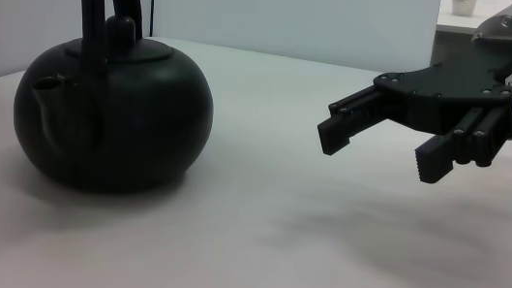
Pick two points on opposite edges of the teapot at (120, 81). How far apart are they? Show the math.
True span ≈ 11.9 cm
Edges: (55, 46), (210, 130)
Span in the image = √((210 - 55)² + (130 - 46)²) = 176 px
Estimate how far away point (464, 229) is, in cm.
36.5
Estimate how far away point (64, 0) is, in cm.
70.2
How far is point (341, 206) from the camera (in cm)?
38.5
